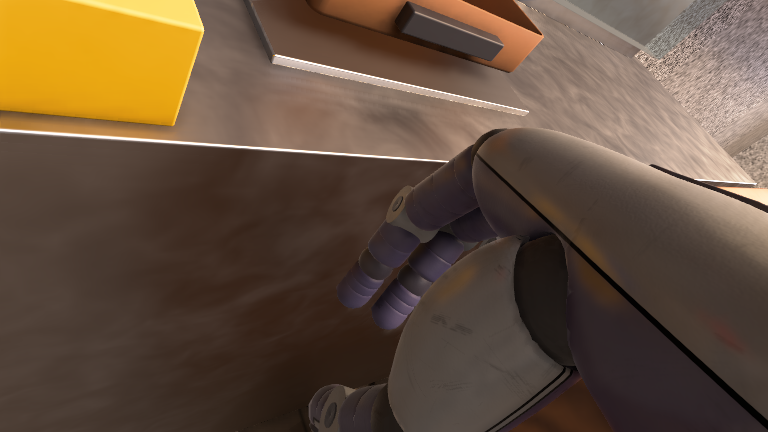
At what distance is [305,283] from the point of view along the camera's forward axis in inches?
17.68

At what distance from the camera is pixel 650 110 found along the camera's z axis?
3.149 ft

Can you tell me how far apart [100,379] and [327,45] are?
38.7 centimetres

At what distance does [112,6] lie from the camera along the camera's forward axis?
168 mm

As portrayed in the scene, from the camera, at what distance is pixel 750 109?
4426 millimetres

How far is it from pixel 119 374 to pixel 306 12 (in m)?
0.392

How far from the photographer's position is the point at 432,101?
0.409 meters

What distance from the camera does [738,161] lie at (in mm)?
6297

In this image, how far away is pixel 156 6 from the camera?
0.595ft

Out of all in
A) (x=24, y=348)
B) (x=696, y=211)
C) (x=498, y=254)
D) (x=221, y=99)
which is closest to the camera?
(x=696, y=211)

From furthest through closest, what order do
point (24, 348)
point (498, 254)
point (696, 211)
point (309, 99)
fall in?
point (24, 348), point (309, 99), point (498, 254), point (696, 211)

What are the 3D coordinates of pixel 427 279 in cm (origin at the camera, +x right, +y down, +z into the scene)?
(1.9, 2.7, 19.3)

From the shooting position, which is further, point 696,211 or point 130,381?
point 130,381

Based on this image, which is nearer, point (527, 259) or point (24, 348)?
point (527, 259)

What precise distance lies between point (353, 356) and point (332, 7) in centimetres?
68.7

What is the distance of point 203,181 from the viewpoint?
10.06 inches

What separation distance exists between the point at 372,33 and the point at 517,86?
242 millimetres

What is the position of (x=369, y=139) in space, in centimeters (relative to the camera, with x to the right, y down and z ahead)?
(-1.0, -5.4, 31.7)

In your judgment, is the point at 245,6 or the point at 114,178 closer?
the point at 114,178

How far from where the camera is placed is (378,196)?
35.8cm

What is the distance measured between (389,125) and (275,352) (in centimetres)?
40.5

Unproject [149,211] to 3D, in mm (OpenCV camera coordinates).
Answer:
(-136, -3, 258)

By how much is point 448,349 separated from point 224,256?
0.933ft
